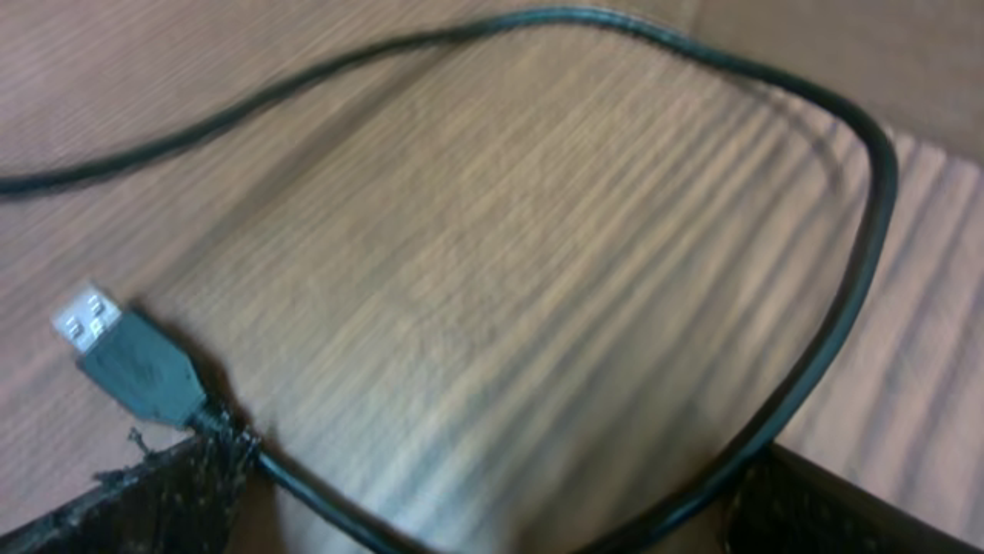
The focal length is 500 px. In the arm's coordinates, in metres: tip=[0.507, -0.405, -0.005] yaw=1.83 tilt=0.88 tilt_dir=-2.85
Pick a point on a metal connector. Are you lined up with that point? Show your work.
Metal connector: pixel (86, 317)
Spot straight below the gripper: (487, 460)
Gap right in the image ≈ -0.097 m
Gap up in the image ≈ 0.031 m
Image right, in the arm's axes = (cos(yaw), sin(yaw)) = (cos(1.83), sin(1.83)) = (-0.256, 0.967)
Image up, in the arm's axes = (-sin(yaw), cos(yaw)) = (-0.967, -0.256)
Move = gap right × image right + gap up × image up = -0.097 × (-0.256, 0.967) + 0.031 × (-0.967, -0.256) = (-0.005, -0.102) m
New position = tip + move = (0.507, -0.405) + (-0.005, -0.102) = (0.502, -0.507) m
Length of the move = √((-0.005)² + (-0.102)²) = 0.102 m
Lined up (within 0.02 m)? 0.102 ≥ 0.02, so no
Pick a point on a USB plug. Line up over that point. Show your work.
USB plug: pixel (131, 359)
Spot straight below the gripper: (487, 460)
Gap right in the image ≈ -0.080 m
Gap up in the image ≈ 0.020 m
Image right, in the arm's axes = (cos(yaw), sin(yaw)) = (cos(1.83), sin(1.83)) = (-0.256, 0.967)
Image up, in the arm's axes = (-sin(yaw), cos(yaw)) = (-0.967, -0.256)
Move = gap right × image right + gap up × image up = -0.080 × (-0.256, 0.967) + 0.020 × (-0.967, -0.256) = (0.001, -0.082) m
New position = tip + move = (0.507, -0.405) + (0.001, -0.082) = (0.508, -0.487) m
Length of the move = √(0.001² + (-0.082)²) = 0.082 m
Lined up already (within 0.02 m)? 0.082 ≥ 0.02, so no
